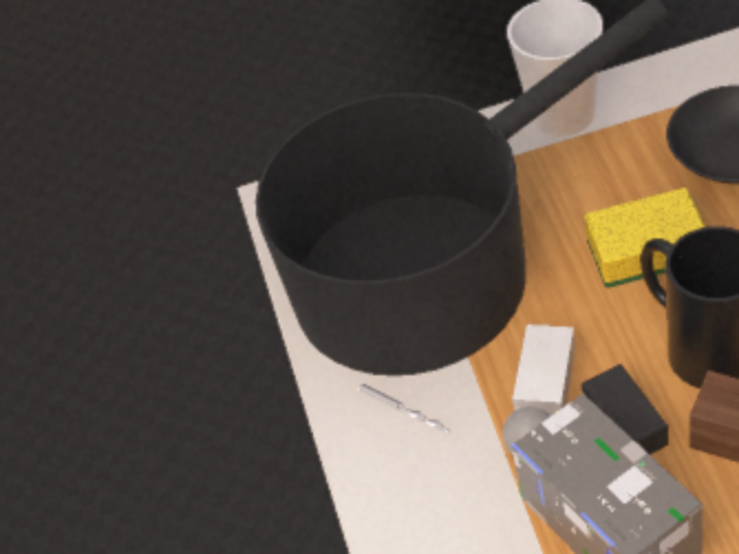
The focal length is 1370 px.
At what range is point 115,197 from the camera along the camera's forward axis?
8.422 feet

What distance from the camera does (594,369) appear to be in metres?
1.033

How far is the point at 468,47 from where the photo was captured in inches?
105.00

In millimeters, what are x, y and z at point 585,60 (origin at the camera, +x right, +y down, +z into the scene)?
(169, -169, 1069)

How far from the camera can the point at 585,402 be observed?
0.930 meters

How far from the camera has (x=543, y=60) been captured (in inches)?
44.40

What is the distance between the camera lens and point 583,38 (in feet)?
3.889

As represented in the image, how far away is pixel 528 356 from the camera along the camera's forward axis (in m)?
1.021

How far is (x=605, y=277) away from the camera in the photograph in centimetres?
107.2

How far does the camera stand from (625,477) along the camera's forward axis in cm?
88.5

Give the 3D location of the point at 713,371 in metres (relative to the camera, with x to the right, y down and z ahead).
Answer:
(0.251, 0.069, 0.983)
